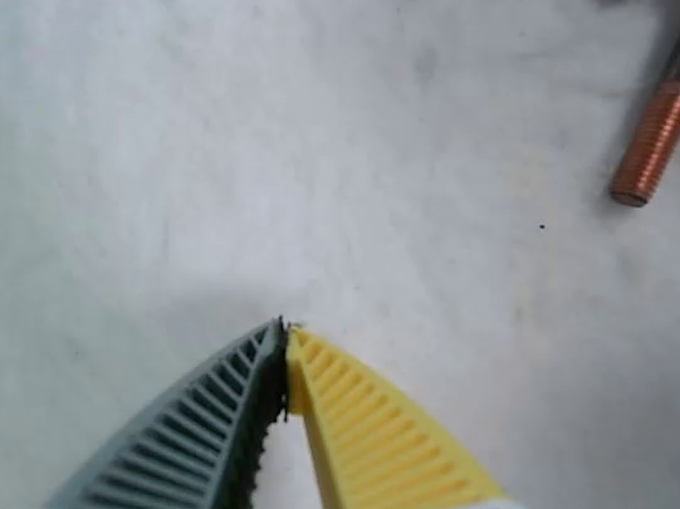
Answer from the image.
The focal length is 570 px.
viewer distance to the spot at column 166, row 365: 14 centimetres
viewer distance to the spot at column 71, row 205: 15 centimetres
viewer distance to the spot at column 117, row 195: 15 centimetres
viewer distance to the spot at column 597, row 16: 15 centimetres
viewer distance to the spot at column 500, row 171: 15 centimetres
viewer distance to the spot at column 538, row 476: 14 centimetres
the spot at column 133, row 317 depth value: 15 centimetres
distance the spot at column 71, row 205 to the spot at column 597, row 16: 15 centimetres
